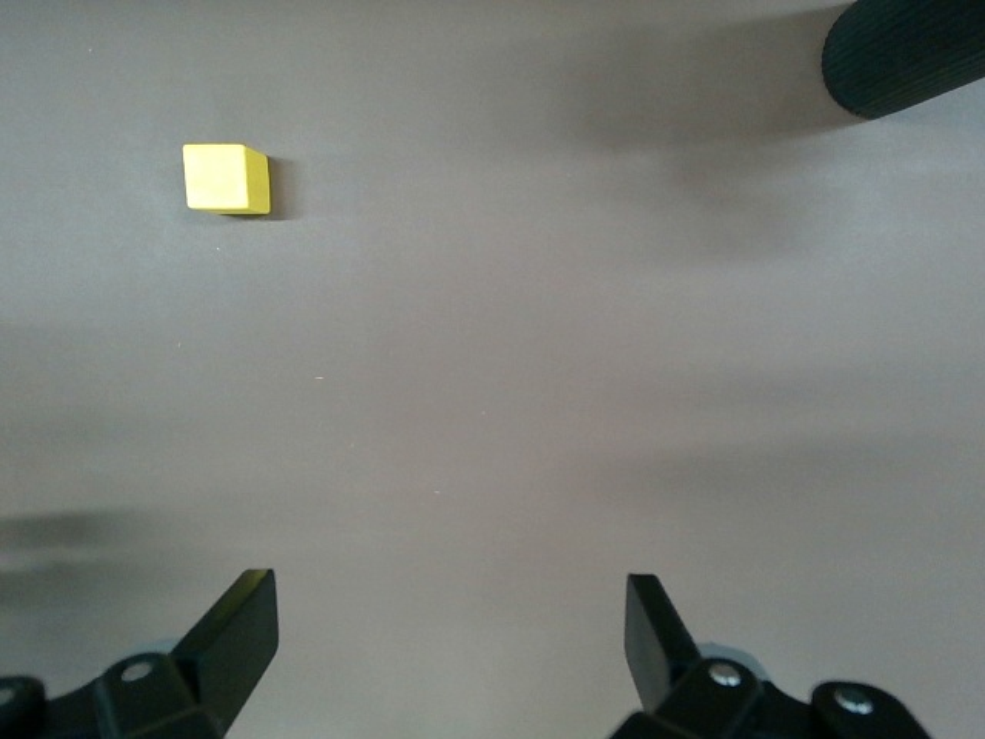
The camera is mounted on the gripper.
<question>Relative to the gripper's current aim, how far over and up or down is the yellow block? (Unit: inches) Tell me briefly.</question>
<answer>7.8 inches to the left and 7.0 inches up, roughly.</answer>
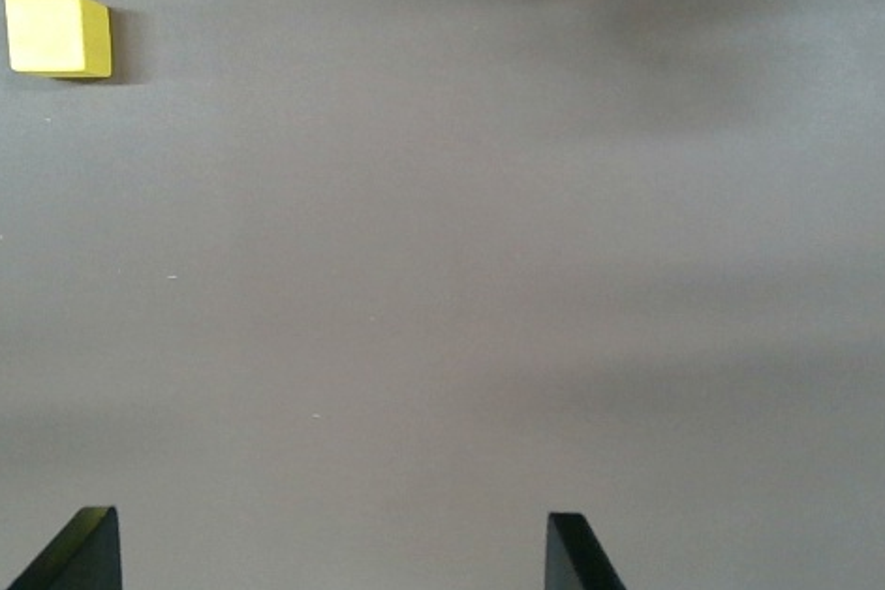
<question>Relative to the gripper's current aim, how far over and up or down is the yellow block? (Unit: inches) Tell me briefly.</question>
<answer>7.8 inches to the left and 6.9 inches up, roughly.</answer>
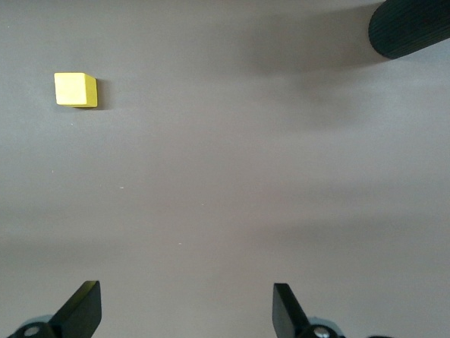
<question>Relative to the gripper's current aim, how far over and up or down is the yellow block? (Unit: inches) Tell me briefly.</question>
<answer>7.8 inches to the left and 6.8 inches up, roughly.</answer>
